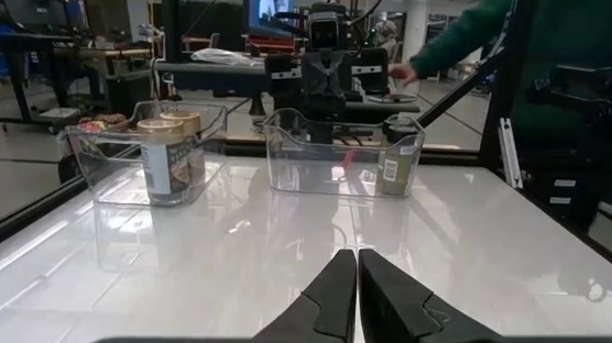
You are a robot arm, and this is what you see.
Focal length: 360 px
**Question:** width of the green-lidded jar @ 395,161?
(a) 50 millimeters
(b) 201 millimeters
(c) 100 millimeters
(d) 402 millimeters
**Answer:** a

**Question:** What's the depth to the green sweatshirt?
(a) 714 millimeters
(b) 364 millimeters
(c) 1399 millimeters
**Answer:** a

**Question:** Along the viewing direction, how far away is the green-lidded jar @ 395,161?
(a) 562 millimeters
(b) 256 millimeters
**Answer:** a

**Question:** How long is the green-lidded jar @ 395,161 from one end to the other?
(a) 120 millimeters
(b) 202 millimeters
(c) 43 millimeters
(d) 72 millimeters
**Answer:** a

